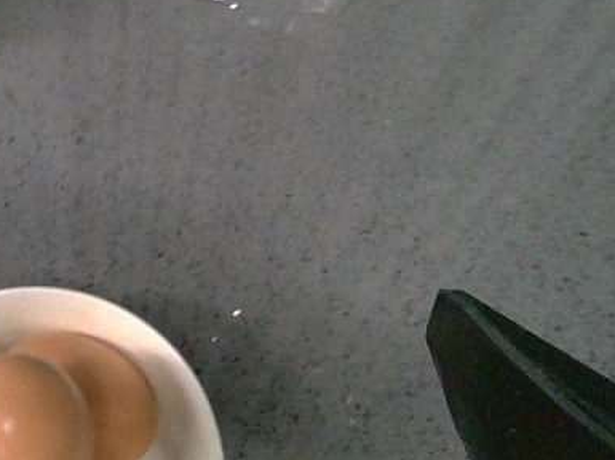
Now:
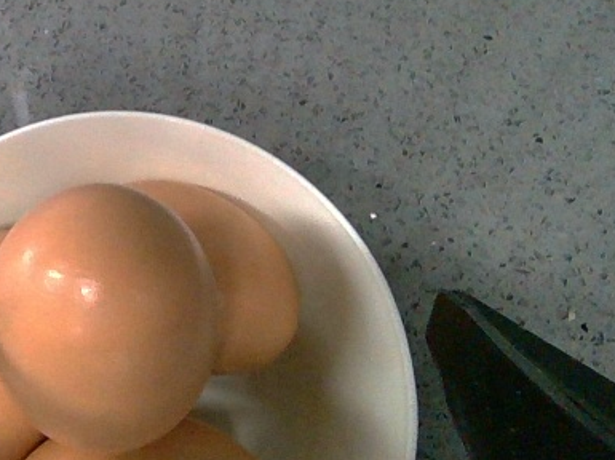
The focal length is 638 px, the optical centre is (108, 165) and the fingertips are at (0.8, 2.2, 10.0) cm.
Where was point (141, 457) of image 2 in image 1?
out of view
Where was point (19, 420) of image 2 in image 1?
out of view
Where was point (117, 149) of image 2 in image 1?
[23, 313]
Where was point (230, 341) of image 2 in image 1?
[105, 451]
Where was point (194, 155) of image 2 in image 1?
[81, 315]
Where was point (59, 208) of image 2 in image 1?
out of view
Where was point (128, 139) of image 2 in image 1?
[31, 306]
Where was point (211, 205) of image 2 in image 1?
[92, 352]
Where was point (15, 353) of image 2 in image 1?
out of view
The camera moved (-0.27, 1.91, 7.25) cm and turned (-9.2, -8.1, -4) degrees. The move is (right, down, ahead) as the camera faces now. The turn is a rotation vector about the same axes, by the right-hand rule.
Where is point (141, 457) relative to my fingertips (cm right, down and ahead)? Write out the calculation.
Same point in image 1: out of view, so can't triangulate
Depth by eye ≈ 12.2 cm
Right of the camera = (x - centre x) × depth / focal length = (141 - 108) × 12.2 / 638 = 0.6 cm
Down from the camera = (y - centre y) × depth / focal length = (457 - 165) × 12.2 / 638 = 5.6 cm
From the fingertips = (right, down, depth) - fingertips = (0.6, 5.6, 12.2) - (0.8, 2.2, 10.0) = (-0.2, 3.4, 2.2) cm
Between the fingers? no
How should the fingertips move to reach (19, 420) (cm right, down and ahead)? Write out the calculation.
Same point in image 1: out of view, so can't triangulate
Depth by eye ≈ 13.3 cm
Right of the camera = (x - centre x) × depth / focal length = (19 - 108) × 13.3 / 638 = -1.9 cm
Down from the camera = (y - centre y) × depth / focal length = (420 - 165) × 13.3 / 638 = 5.3 cm
From the fingertips = (right, down, depth) - fingertips = (-1.9, 5.3, 13.3) - (0.8, 2.2, 10.0) = (-2.7, 3.1, 3.3) cm
Between the fingers? no
